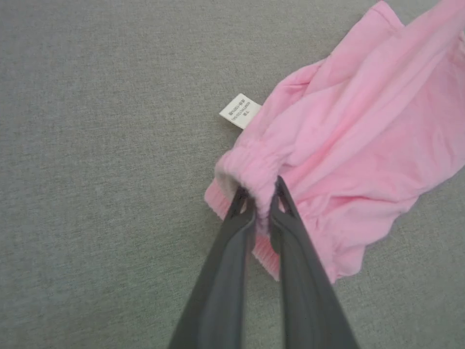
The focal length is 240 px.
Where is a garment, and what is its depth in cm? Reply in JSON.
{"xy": [375, 121], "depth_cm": 17.2}
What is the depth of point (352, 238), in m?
0.151
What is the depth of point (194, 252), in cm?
15.1
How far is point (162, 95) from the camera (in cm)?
18.4
